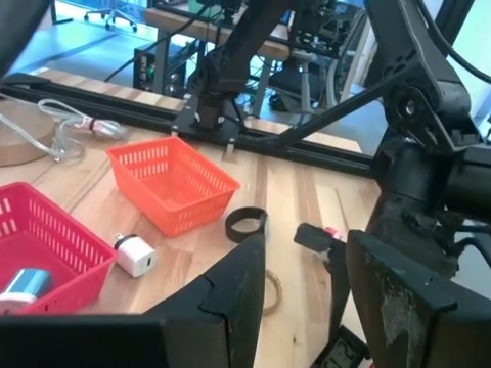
Gripper's leading side when heading for the charger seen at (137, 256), camera view: left or right? Left
To hold on to the charger for as long as possible while panning, which way should the camera go, right or left? Left
